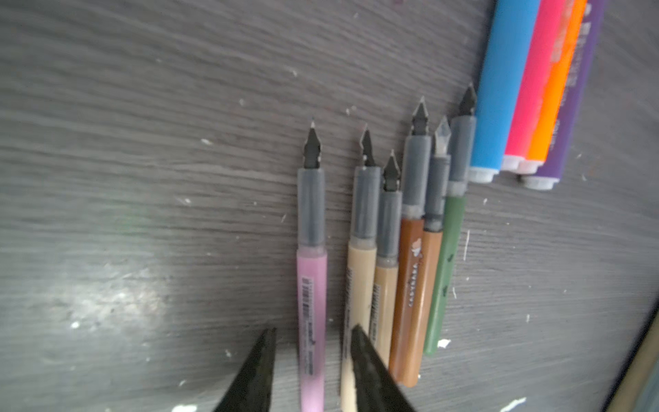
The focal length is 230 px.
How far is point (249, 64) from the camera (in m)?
0.077
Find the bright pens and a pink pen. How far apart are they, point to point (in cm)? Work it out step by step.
Bright pens: at (527, 89), depth: about 10.3 cm
Pink pen: at (312, 285), depth: about 8.9 cm
Difference across the image: about 12.4 cm
Depth difference = 10.3 - 8.9 = 1.4 cm
Total distance = sqrt(difference across the image^2 + depth difference^2) = sqrt(12.4^2 + 1.4^2) = 12.5 cm
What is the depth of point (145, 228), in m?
0.075
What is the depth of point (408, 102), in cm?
10.1
